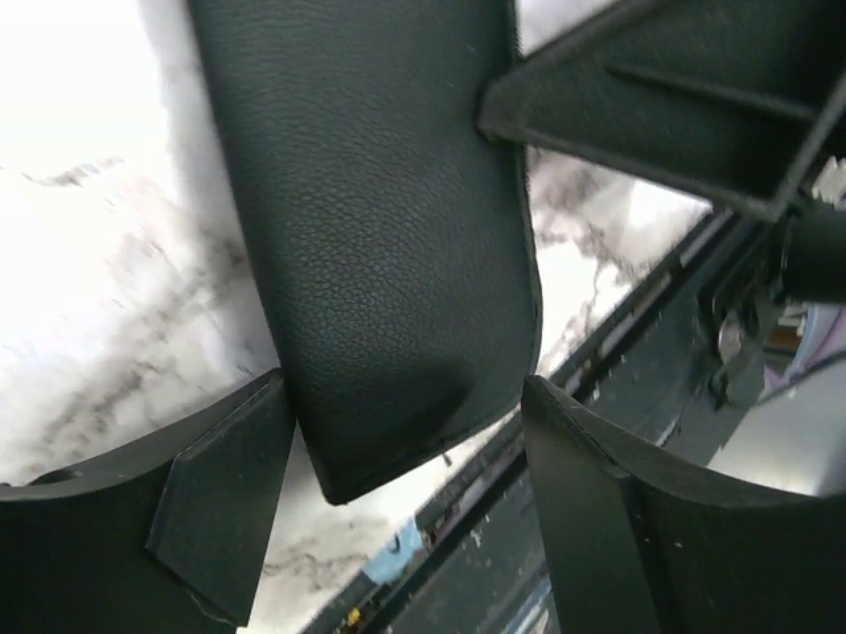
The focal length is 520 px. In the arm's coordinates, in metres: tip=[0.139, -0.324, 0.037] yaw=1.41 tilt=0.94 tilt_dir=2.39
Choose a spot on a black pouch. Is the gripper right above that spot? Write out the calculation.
Black pouch: at (386, 225)
Spot straight below the gripper: (404, 388)
Offset right in the image: about -0.008 m
Offset up in the image: about 0.046 m
Image right, in the arm's axes = (cos(yaw), sin(yaw)) = (cos(1.41), sin(1.41)) = (0.160, 0.987)
Image up, in the arm's axes = (-sin(yaw), cos(yaw)) = (-0.987, 0.160)
Move = offset right * image right + offset up * image up = -0.008 * (0.160, 0.987) + 0.046 * (-0.987, 0.160) = (-0.047, -0.001) m
Target = tip + move = (0.139, -0.324) + (-0.047, -0.001) = (0.092, -0.325) m
Length of the move = sqrt((-0.047)^2 + (-0.001)^2) = 0.047 m
Lined up (within 0.02 m)? 0.047 >= 0.02, so no
